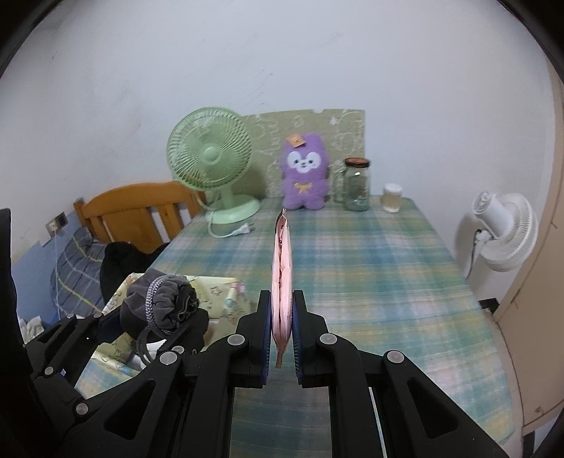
depth of point (302, 357): 0.07m
depth of point (336, 66): 0.45m
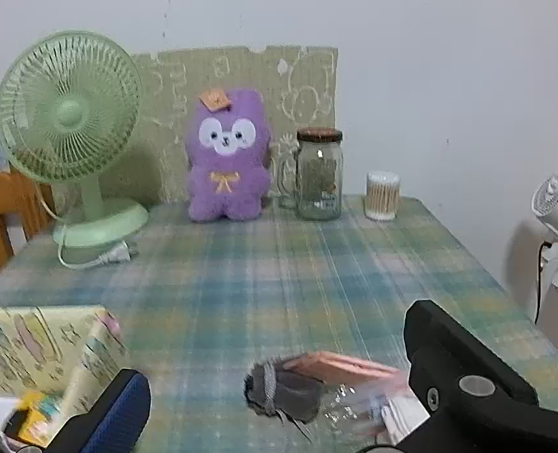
depth of point (354, 81): 0.67m
depth of point (84, 436): 0.07m
